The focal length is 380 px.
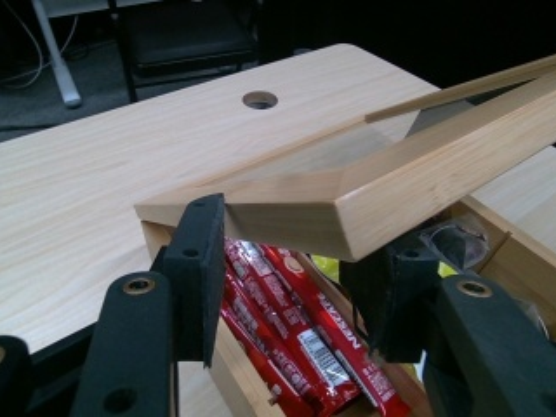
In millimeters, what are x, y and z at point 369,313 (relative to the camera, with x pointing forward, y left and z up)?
(90, -21, -25)

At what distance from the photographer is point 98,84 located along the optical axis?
1.771 meters

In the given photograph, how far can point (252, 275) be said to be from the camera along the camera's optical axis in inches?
9.59

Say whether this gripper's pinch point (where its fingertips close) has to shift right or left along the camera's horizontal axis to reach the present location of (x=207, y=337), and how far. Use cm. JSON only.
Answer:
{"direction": "left", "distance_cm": 1.7}

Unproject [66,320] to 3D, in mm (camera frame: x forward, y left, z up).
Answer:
(282, 165, -87)

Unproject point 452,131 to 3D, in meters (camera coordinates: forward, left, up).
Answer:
(0.117, -0.052, 0.023)

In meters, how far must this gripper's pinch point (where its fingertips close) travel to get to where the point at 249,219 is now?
0.014

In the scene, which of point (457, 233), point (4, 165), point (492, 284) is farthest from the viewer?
point (4, 165)

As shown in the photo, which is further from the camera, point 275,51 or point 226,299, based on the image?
point 275,51

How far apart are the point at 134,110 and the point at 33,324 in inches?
12.14

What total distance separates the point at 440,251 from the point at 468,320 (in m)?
0.235

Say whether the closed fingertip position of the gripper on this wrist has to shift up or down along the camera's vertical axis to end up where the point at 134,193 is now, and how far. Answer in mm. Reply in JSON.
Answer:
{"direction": "up", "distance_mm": 23}

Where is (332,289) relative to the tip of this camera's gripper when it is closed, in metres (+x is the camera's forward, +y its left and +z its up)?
(0.122, -0.031, -0.042)

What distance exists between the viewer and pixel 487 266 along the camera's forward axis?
11.88 inches

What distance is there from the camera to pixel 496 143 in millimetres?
109

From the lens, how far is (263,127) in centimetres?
48.4

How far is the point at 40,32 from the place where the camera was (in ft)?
5.790

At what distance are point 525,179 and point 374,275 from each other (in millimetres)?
437

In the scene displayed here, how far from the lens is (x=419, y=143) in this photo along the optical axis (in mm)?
113

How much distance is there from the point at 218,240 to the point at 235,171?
21.6cm

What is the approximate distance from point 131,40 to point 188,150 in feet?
2.915

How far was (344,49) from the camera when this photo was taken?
65.9 cm

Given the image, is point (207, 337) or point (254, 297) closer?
point (207, 337)

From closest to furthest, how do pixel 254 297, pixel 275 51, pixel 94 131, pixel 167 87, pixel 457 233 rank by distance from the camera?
pixel 254 297 < pixel 457 233 < pixel 94 131 < pixel 275 51 < pixel 167 87

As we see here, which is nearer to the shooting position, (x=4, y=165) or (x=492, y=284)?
(x=492, y=284)

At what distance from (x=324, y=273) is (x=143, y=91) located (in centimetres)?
163.8

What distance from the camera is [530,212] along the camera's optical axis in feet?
1.325
